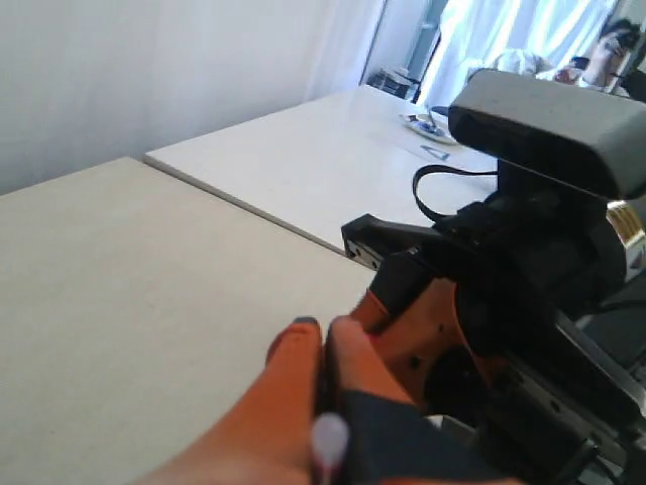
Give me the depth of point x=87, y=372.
456 millimeters

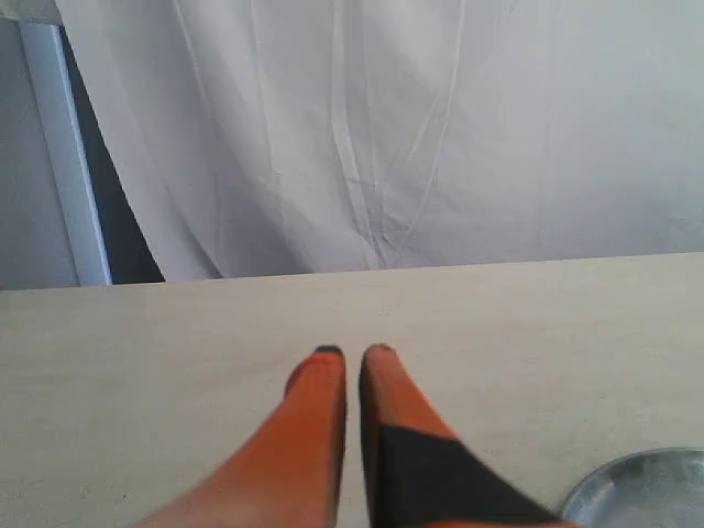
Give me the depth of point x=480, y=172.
752 millimeters

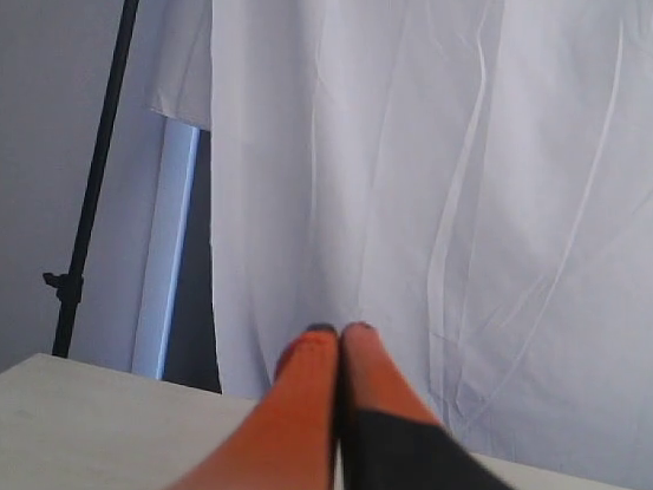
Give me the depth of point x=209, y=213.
817 millimeters

